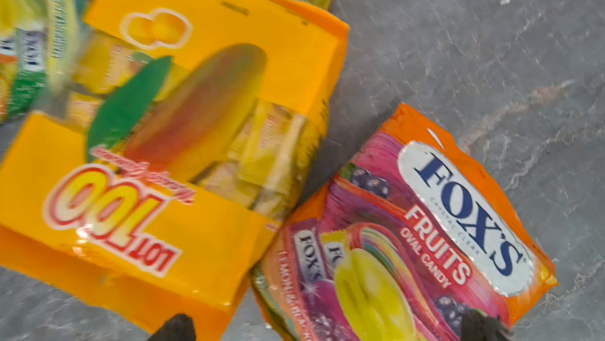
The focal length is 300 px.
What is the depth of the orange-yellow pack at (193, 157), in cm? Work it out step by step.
Physical size ~ 13.2 cm
Opposite edges: (61, 85), (289, 210)
Size in pixels = sqrt((289 - 61)**2 + (210 - 85)**2) = 260 px
Depth = focal length * physical size / size in pixels = 300 * 13.2 / 260 = 15.2 cm
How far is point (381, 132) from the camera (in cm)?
19.2
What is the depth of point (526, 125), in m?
0.21
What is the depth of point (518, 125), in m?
0.21
